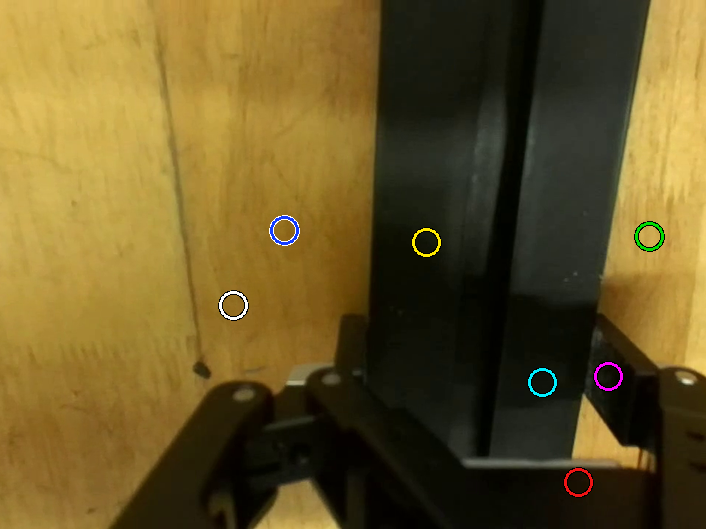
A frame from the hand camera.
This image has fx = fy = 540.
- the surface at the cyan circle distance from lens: 5.8 inches
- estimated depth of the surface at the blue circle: 6.3 inches
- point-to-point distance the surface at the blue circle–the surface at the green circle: 4.3 inches
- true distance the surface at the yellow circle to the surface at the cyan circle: 2.0 inches
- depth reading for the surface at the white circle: 6.5 inches
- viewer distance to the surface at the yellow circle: 5.5 inches
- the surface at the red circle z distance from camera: 3.6 inches
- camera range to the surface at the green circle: 6.2 inches
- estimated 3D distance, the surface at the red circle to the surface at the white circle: 4.3 inches
